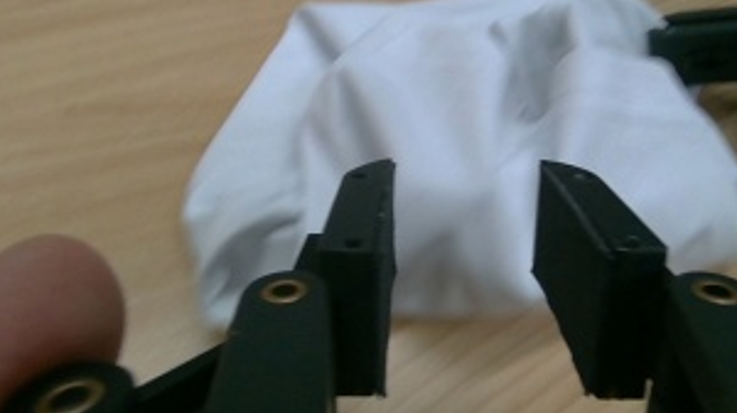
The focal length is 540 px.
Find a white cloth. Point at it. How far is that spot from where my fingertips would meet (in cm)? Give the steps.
Where the fingertips would meet: at (465, 207), depth ≈ 11.4 cm
White cloth: at (467, 84), depth ≈ 16.9 cm
Forward = object depth - fingertip depth = 16.9 - 11.4 = 5.5 cm
Right of the fingertips ≈ 0.5 cm
Down from the fingertips ≈ -3.5 cm
Straight-line distance = √(forward² + right² + down²) = √(5.5² + 0.5² + (-3.5)²) = 6.5 cm
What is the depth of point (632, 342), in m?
0.075
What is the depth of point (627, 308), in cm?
7.4
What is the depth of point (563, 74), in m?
0.186
